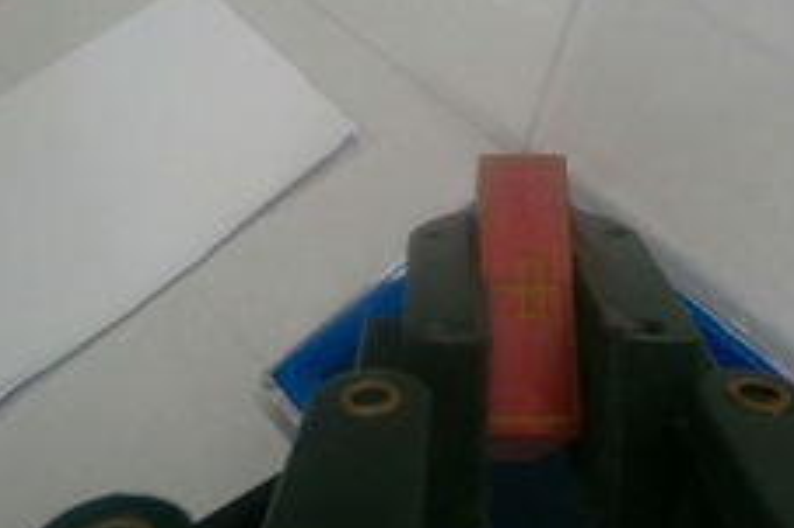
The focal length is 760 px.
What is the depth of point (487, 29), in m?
0.246
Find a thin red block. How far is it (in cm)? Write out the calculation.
Location: (529, 302)
Edge pixels: (521, 157), (537, 457)
Apparent span = sqrt((537 - 521)**2 + (457 - 157)**2) = 300 px
Actual span ~ 3.8 cm
Distance = focal length * actual span / apparent span = 760 * 3.8 / 300 = 9.6 cm
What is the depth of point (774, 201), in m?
0.205
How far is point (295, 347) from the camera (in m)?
0.177
